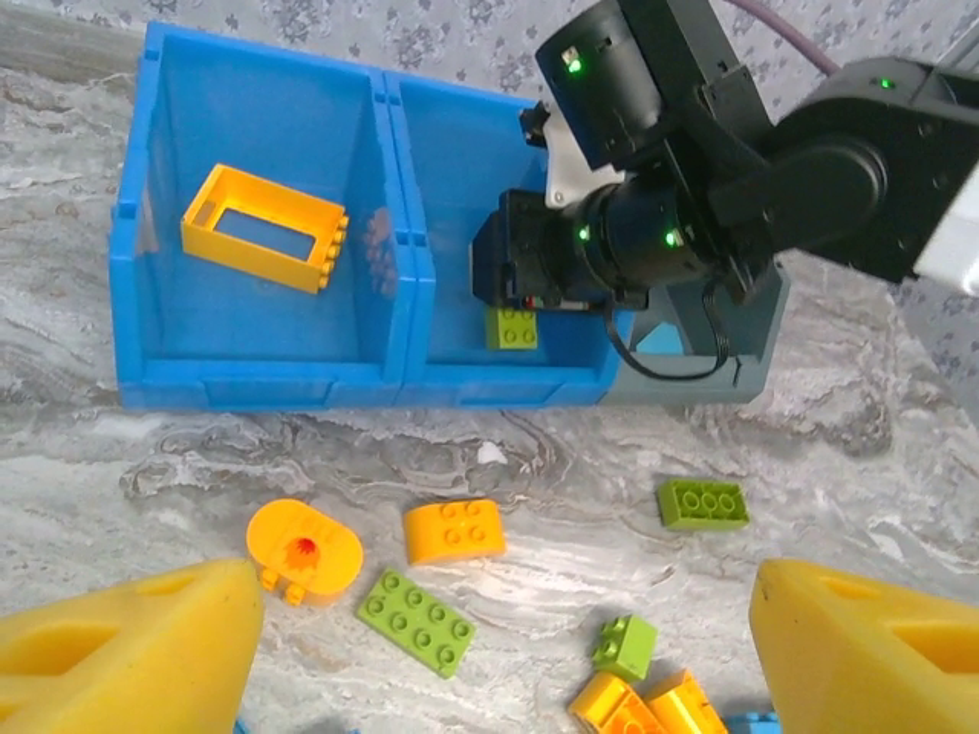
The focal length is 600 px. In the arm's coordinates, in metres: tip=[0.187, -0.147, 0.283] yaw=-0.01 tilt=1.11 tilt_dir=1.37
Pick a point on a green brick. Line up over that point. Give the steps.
Green brick: at (415, 620)
Going straight down, the gripper lands: below the image
Gap right in the image ≈ 0.044 m
Gap up in the image ≈ 0.058 m
Image right, in the arm's axes = (cos(yaw), sin(yaw)) = (cos(-0.01), sin(-0.01)) = (1.000, -0.010)
Image up, in the arm's axes = (-sin(yaw), cos(yaw)) = (0.010, 1.000)
Move = gap right × image right + gap up × image up = 0.044 × (1.000, -0.010) + 0.058 × (0.010, 1.000) = (0.045, 0.058) m
Goal = tip + move = (0.187, -0.147) + (0.045, 0.058) = (0.232, -0.089) m
Length of the move = √(0.045² + 0.058²) = 0.073 m
Lined up to begin with (within 0.02 m)? 0.073 ≥ 0.02, so no
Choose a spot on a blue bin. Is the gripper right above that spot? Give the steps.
Blue bin: at (383, 375)
Going straight down, the gripper lands: below the image
Gap right in the image ≈ 0.002 m
Gap up in the image ≈ 0.183 m
Image right, in the arm's axes = (cos(yaw), sin(yaw)) = (cos(-0.01), sin(-0.01)) = (1.000, -0.010)
Image up, in the arm's axes = (-sin(yaw), cos(yaw)) = (0.010, 1.000)
Move = gap right × image right + gap up × image up = 0.002 × (1.000, -0.010) + 0.183 × (0.010, 1.000) = (0.004, 0.183) m
Goal = tip + move = (0.187, -0.147) + (0.004, 0.183) = (0.191, 0.036) m
Length of the move = √(0.004² + 0.183²) = 0.183 m
Lined up (within 0.02 m)? 0.183 ≥ 0.02, so no
